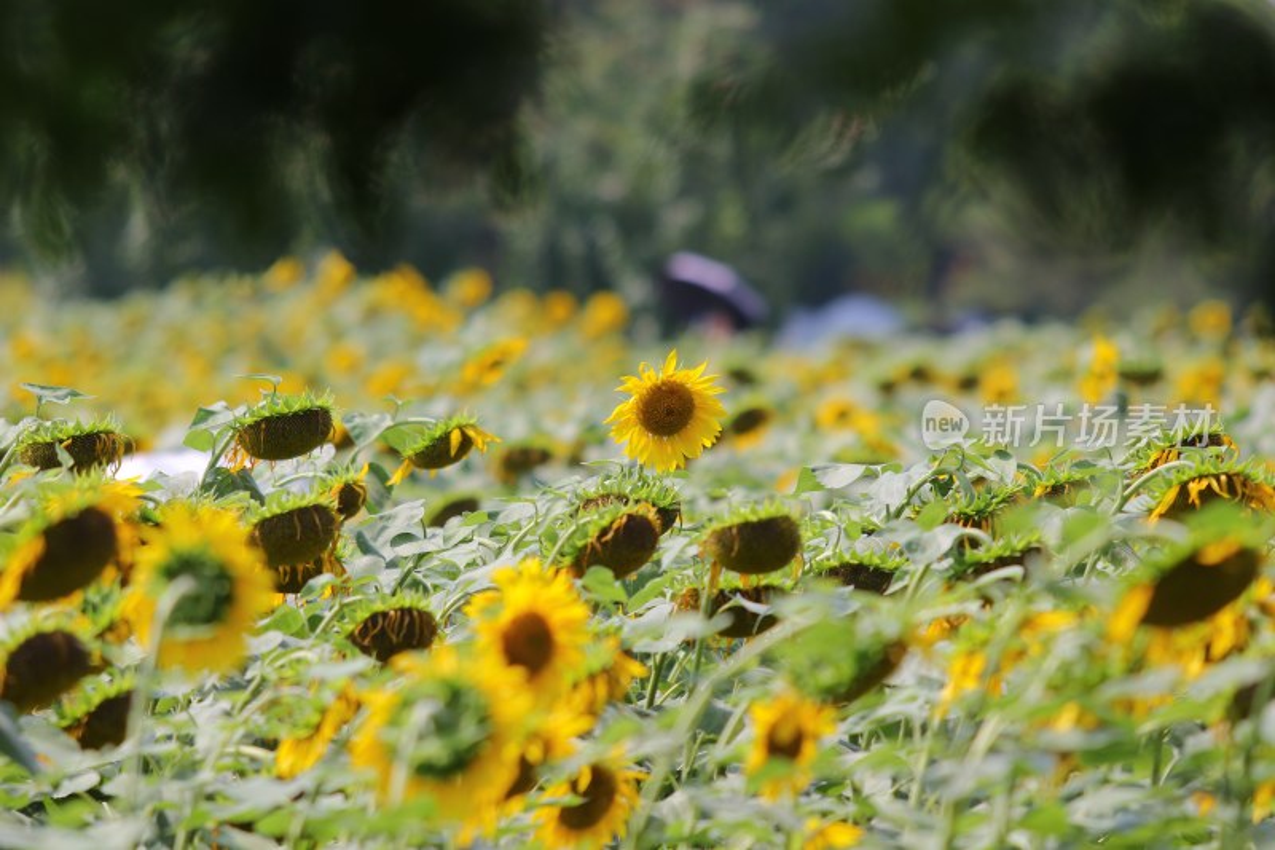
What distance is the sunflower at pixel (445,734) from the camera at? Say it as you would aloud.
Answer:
three hundred centimetres
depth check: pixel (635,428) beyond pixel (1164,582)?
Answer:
yes
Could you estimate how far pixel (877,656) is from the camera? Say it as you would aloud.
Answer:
three hundred fifteen centimetres
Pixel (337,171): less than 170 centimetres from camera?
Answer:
no
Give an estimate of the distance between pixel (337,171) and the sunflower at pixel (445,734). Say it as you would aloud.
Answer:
one hundred seventeen centimetres
